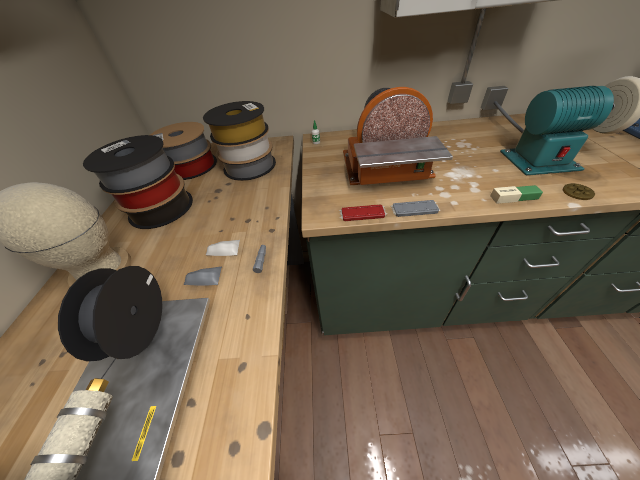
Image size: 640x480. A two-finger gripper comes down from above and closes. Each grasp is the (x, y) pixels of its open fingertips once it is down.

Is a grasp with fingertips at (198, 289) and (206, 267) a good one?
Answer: Yes

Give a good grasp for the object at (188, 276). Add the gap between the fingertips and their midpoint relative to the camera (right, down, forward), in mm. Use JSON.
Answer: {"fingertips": [[198, 291], [210, 265]], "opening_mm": 75, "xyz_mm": [-279, 92, 633]}

